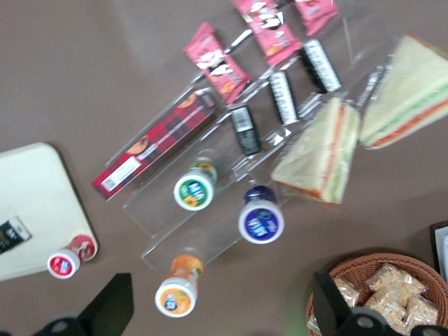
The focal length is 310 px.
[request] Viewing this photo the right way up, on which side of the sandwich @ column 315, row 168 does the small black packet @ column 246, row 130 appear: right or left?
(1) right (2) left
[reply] 2
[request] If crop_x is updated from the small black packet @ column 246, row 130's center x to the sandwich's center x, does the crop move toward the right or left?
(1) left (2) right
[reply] 2
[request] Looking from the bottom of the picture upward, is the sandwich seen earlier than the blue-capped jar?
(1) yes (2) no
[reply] 2
